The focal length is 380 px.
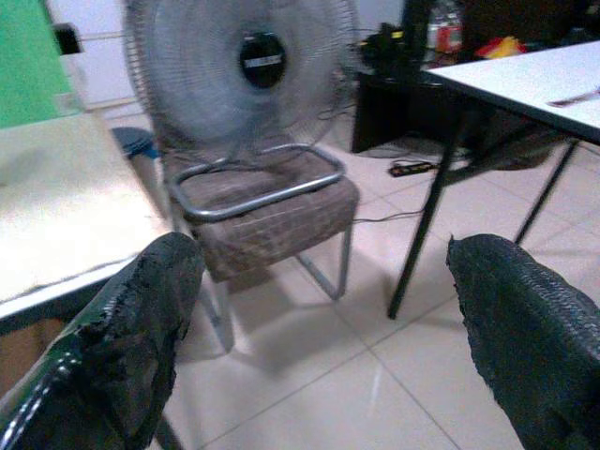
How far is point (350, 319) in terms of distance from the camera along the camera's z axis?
1.016 m

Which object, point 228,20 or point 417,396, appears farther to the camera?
point 417,396

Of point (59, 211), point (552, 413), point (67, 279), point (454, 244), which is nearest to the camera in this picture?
point (552, 413)

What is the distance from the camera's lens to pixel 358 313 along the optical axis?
1030 mm

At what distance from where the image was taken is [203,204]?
2.513 ft

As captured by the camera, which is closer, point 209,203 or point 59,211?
point 59,211

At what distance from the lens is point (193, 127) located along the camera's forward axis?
716 millimetres

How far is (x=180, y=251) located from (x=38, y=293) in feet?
0.808

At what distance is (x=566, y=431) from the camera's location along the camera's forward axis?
62 mm

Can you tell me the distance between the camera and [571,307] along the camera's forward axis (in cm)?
6.4

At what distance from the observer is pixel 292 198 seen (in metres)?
0.801

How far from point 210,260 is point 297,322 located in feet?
1.225

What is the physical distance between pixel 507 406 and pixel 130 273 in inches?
3.12

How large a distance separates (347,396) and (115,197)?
708mm

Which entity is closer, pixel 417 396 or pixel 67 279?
pixel 67 279

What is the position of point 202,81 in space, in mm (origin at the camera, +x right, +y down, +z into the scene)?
(-170, -240, 653)

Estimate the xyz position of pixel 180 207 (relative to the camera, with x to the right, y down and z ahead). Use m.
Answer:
(-0.237, -0.025, 0.749)

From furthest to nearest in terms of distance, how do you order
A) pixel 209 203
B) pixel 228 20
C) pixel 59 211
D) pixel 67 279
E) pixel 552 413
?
pixel 209 203 > pixel 228 20 > pixel 59 211 > pixel 67 279 > pixel 552 413

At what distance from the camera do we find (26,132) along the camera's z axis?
470mm

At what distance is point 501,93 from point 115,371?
2.106 feet

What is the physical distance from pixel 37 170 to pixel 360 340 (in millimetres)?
795

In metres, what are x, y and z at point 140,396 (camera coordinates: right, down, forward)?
(-0.029, 0.031, 0.068)

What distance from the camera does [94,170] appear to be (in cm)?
40.9
